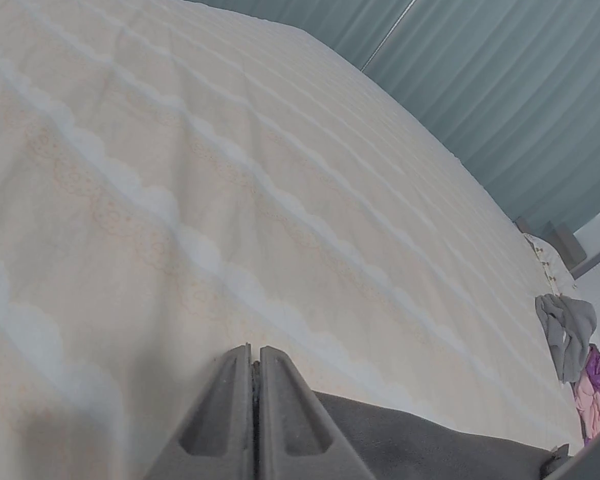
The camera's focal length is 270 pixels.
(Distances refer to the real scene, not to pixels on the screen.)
The straight-line distance between pixel <30, 77> and pixel <37, 140> is 2.9 inches.
The z-distance from the camera to pixel <30, 77> is 3.9 inches.
The camera depth at pixel <37, 140> is 3.5 inches.
The camera sees pixel <224, 3> at a depth of 50.8 inches.
From the viewpoint, pixel <461, 135> is farther than pixel <122, 235> by approximately 47.8 inches.
Between pixel <311, 66> and pixel <458, 188>, the lens is nearest to pixel <311, 66>.
